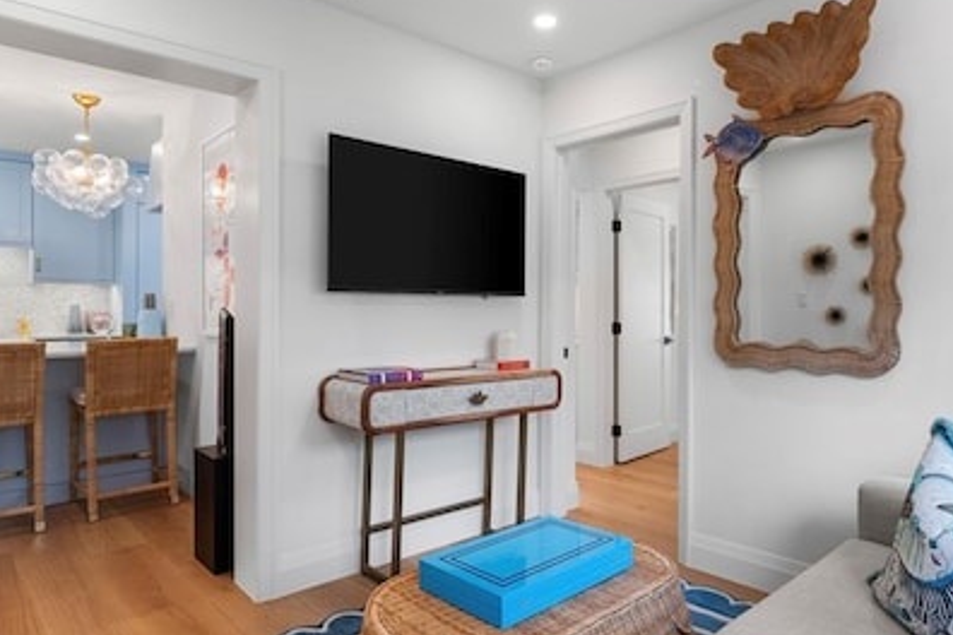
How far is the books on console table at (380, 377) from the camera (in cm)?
274.3
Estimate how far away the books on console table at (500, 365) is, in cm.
333.4
